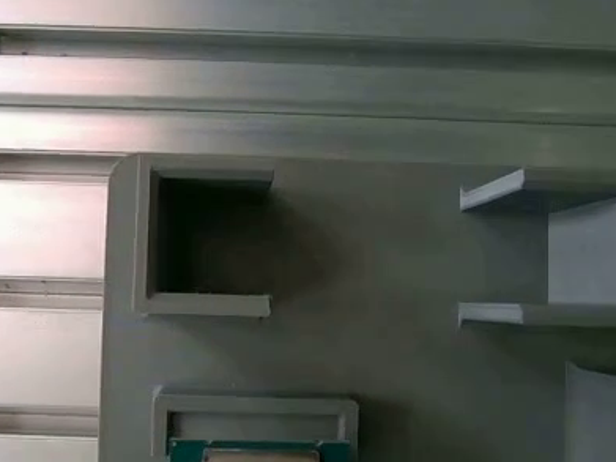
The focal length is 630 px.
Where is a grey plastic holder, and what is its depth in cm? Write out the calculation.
Pixel: (596, 259)
Opposite edges: (555, 326), (558, 173)
Apparent size = sqrt((558 - 555)^2 + (326 - 173)^2) = 153 px
Real size ≈ 3.7 cm
Depth = focal length * real size / apparent size = 630 * 3.7 / 153 = 15.2 cm
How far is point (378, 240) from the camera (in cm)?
19.1
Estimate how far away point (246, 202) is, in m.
0.189
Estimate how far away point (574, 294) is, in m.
0.177
